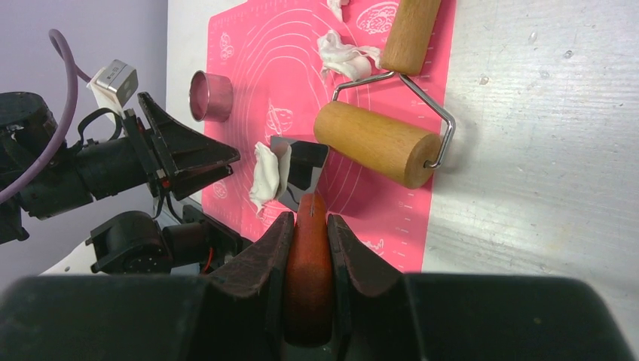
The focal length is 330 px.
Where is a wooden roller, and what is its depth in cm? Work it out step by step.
Position in the image: (384, 143)
Opposite edges: (366, 167), (385, 116)
Size in pixels = √((385 - 366)² + (167 - 116)²) = 54 px
Actual size ≈ 3.7 cm
Distance from the camera = focal length × actual size / size in pixels = 330 × 3.7 / 54 = 22.6 cm
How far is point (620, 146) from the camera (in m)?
0.16
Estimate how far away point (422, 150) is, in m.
0.21
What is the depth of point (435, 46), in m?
0.23
